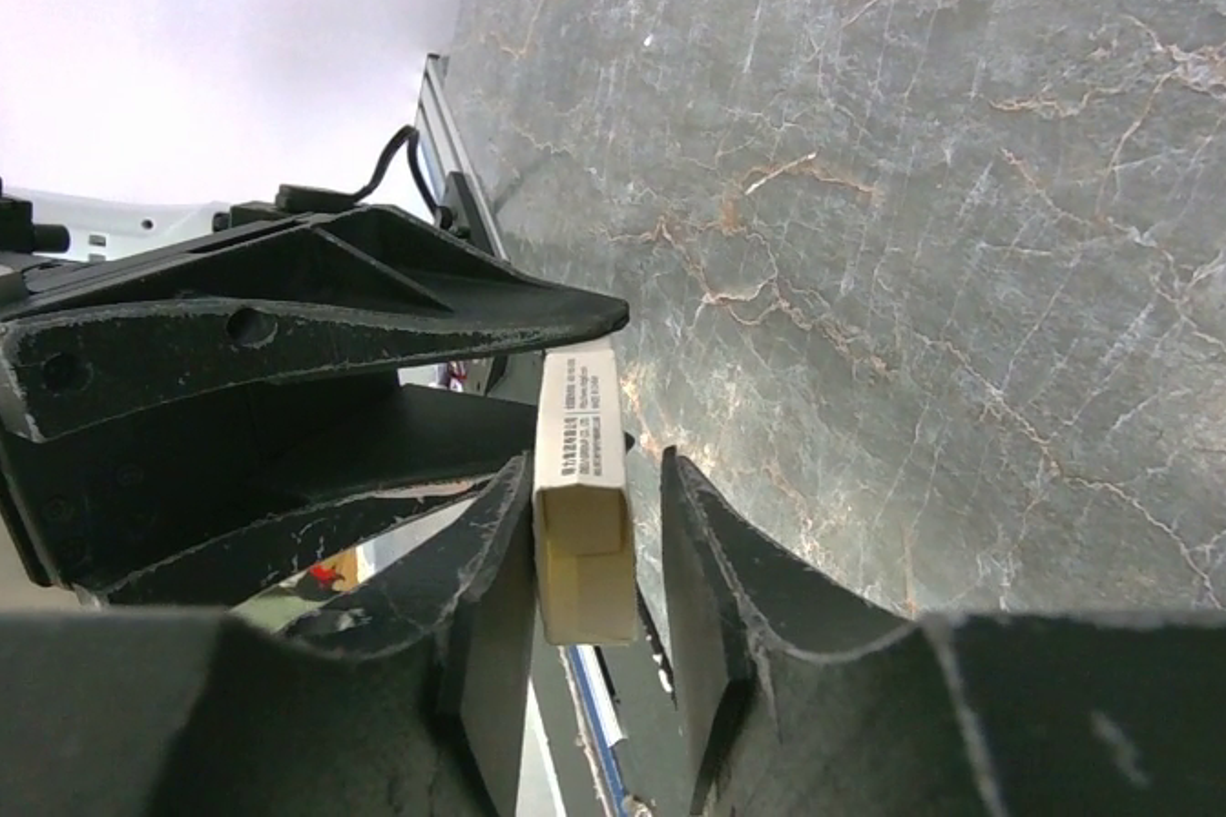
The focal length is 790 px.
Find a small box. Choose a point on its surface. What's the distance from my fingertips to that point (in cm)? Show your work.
Where the fingertips would meet: at (600, 470), depth ~ 15.0 cm
Small box: at (582, 529), depth ~ 12.0 cm
Ahead = object depth - fingertip depth = 12.0 - 15.0 = -3.0 cm
Right of the fingertips ~ -0.2 cm
Down from the fingertips ~ 0.6 cm
Distance = sqrt(ahead**2 + right**2 + down**2) = sqrt((-3.0)**2 + (-0.2)**2 + 0.6**2) = 3.1 cm
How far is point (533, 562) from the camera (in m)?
0.118
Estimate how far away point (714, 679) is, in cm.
7.3
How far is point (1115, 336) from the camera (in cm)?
14.2
